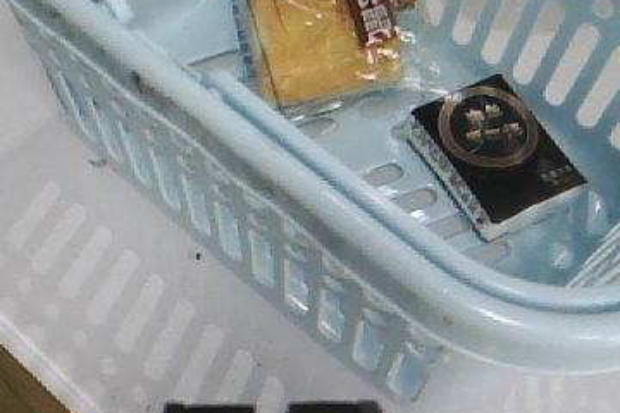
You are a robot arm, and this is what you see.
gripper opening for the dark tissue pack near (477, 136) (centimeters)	5.4
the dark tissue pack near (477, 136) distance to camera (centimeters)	41.1
